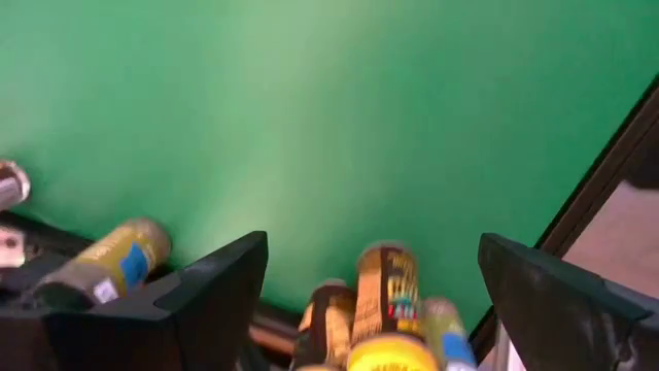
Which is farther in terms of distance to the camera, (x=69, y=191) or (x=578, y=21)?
(x=69, y=191)

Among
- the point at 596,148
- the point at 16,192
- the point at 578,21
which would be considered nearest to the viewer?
the point at 578,21

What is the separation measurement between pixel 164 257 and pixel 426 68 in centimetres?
25.3

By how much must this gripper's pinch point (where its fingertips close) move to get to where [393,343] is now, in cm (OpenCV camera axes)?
(2.2, 6.3, 6.7)

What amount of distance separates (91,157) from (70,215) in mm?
67

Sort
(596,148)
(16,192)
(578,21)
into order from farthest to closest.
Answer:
(16,192)
(596,148)
(578,21)

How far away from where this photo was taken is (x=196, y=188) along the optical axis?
265 mm

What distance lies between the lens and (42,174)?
0.277 m

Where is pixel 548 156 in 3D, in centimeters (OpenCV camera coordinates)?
(14.6, -2.2, 22.4)

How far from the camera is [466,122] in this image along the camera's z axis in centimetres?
22.2

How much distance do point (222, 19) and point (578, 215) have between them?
0.277 metres

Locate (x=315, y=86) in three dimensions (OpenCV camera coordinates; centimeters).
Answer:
(-1.1, -6.9, 22.4)

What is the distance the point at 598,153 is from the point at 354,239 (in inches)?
7.02

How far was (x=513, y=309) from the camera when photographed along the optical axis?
0.078 metres

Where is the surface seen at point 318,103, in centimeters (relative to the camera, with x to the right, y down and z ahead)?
(-0.9, -5.9, 22.8)

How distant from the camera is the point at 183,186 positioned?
26.6cm

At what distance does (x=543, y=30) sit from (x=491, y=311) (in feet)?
0.613

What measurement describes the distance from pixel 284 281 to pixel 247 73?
0.570 feet

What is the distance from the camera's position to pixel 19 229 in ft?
0.915

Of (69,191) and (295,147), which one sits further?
(69,191)

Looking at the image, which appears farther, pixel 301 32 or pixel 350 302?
pixel 350 302

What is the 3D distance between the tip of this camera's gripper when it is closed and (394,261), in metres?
0.142

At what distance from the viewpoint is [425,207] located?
0.250m

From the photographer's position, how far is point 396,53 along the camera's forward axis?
0.210 meters

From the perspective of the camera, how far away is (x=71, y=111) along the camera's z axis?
0.251 meters

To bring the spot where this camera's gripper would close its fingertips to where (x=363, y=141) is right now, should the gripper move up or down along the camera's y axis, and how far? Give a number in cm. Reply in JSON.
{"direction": "up", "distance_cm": 5.3}

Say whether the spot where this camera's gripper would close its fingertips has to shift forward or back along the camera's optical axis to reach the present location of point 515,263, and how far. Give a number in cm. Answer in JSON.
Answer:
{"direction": "back", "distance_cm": 2.9}
